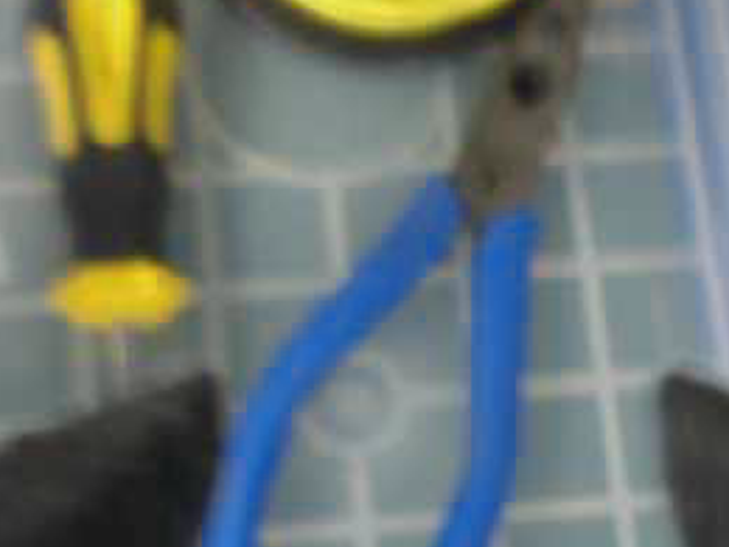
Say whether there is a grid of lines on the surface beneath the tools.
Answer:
Yes, there is.
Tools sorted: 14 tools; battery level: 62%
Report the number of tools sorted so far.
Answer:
14 tools.
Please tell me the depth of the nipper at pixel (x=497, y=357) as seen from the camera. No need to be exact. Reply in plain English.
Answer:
From the viewpoint of this photo, the nipper at pixel (x=497, y=357) is 340 mm away.
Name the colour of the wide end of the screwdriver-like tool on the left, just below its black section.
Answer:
The wide end is yellow.
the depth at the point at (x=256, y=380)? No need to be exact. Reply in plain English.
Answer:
In this image, the depth of the point at (x=256, y=380) is roughly 354 mm.
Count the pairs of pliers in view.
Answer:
There is one pair of pliers.
